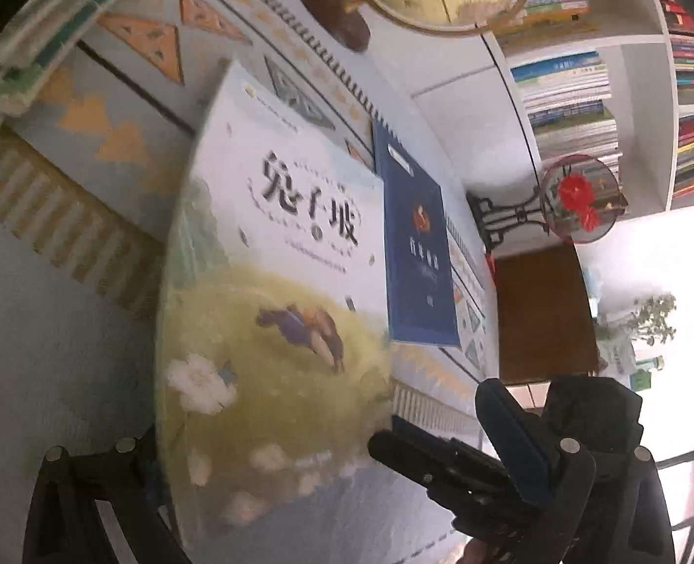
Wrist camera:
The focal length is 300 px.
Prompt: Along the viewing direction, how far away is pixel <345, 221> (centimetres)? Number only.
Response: 19.6

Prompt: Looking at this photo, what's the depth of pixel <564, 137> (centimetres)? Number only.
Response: 47.2

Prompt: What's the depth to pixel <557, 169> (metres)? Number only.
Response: 0.488

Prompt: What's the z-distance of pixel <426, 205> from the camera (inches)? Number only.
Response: 13.5

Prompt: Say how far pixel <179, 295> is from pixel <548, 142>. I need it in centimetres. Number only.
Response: 70.8

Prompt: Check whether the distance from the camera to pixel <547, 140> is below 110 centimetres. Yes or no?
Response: Yes

